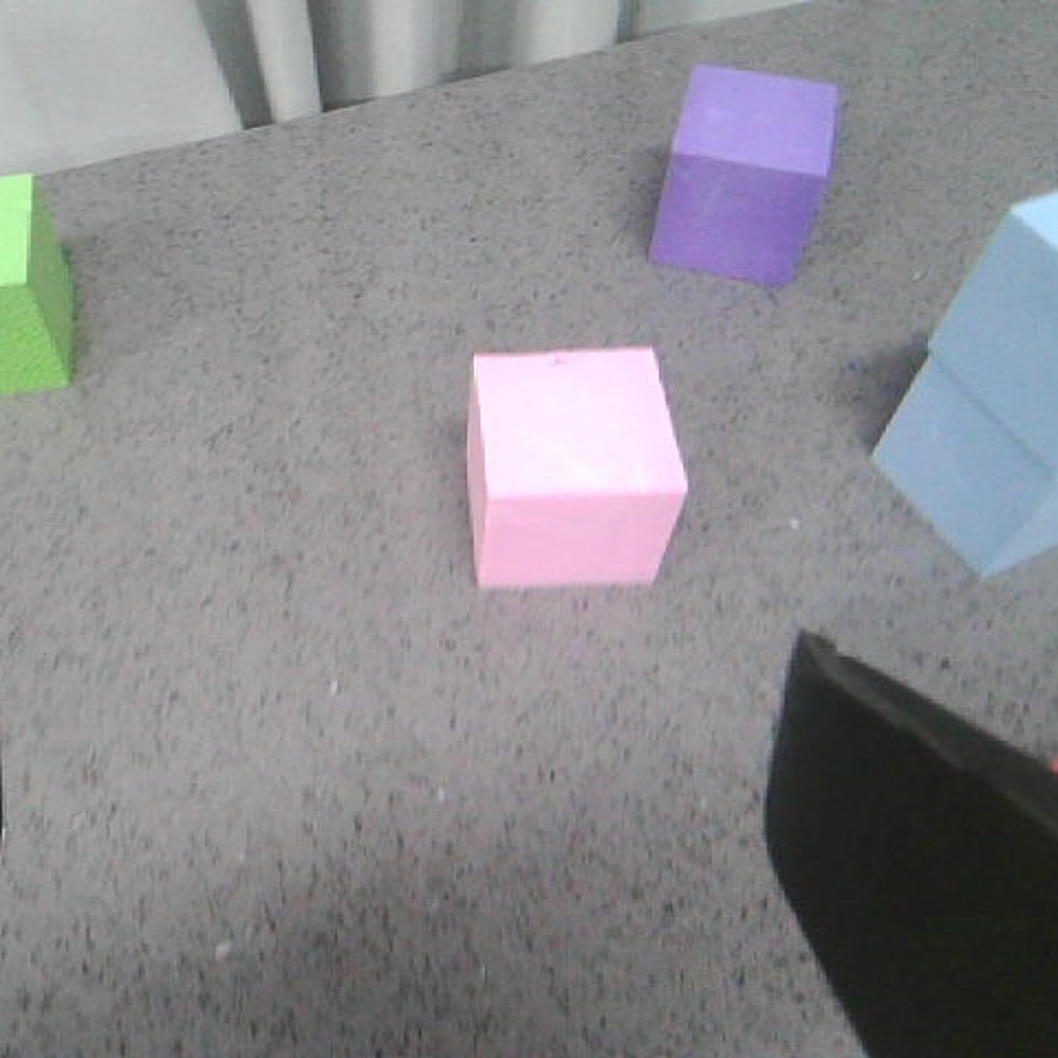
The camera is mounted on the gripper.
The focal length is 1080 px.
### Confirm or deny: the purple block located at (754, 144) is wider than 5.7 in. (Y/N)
N

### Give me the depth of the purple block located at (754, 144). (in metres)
Its depth is about 0.425 m.

